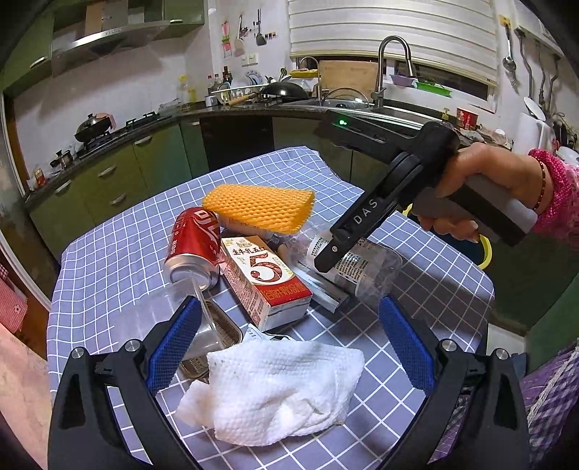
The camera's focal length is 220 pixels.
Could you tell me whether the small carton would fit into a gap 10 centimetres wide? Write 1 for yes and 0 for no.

1

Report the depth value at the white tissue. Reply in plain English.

It's 13.1 centimetres away.

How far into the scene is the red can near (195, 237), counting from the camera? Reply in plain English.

The red can near (195, 237) sits about 24.7 centimetres away.

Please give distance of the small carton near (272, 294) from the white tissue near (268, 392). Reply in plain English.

I get 8.8 centimetres.

